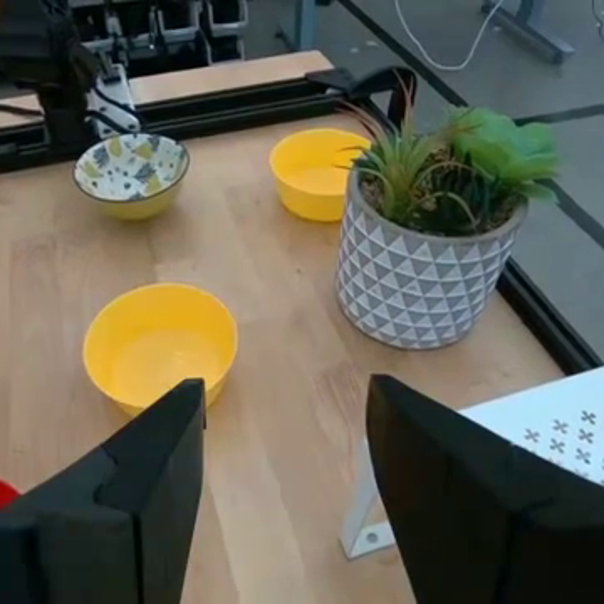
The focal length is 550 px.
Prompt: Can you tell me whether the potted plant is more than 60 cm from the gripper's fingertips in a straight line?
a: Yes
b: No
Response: b

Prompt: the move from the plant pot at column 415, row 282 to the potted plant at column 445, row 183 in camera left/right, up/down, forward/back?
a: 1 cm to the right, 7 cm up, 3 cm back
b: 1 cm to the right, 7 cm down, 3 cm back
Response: a

